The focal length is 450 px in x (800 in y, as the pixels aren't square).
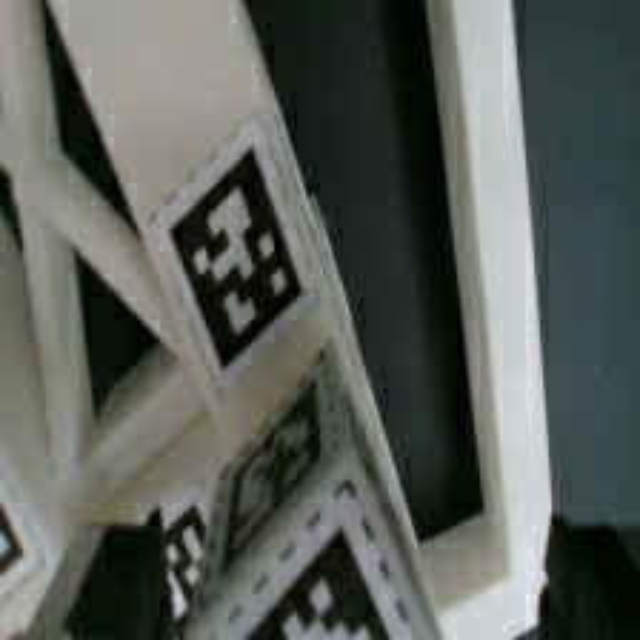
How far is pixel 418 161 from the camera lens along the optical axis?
195 millimetres

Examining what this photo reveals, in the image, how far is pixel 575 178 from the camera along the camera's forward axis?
203 millimetres

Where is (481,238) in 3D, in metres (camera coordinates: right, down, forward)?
(0.060, -0.016, 0.172)

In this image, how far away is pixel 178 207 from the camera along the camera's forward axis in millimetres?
93

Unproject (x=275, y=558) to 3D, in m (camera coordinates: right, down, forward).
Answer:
(-0.007, 0.020, 0.067)

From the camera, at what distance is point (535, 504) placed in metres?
0.20

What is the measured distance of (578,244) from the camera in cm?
20.9

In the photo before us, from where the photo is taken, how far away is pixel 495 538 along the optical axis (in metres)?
0.21

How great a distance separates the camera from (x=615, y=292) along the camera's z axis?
21.5cm

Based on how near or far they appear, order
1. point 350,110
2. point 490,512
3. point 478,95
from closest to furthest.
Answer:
point 478,95
point 350,110
point 490,512

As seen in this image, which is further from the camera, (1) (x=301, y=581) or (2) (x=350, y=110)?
(2) (x=350, y=110)

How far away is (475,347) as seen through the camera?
0.646 feet

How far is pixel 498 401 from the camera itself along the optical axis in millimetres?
184

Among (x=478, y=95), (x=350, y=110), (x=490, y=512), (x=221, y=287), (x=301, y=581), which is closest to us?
(x=301, y=581)

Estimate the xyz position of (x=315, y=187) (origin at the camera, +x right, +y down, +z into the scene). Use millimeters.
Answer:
(-4, -31, 192)

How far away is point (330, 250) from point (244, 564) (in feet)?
0.44

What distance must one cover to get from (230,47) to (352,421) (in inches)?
1.89

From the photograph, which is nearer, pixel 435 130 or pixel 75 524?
pixel 75 524

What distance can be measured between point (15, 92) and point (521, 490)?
0.625 ft

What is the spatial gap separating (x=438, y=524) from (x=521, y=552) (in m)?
0.04

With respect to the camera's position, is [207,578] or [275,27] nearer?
[207,578]

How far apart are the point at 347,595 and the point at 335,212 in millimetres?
136

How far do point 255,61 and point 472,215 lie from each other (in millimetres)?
109
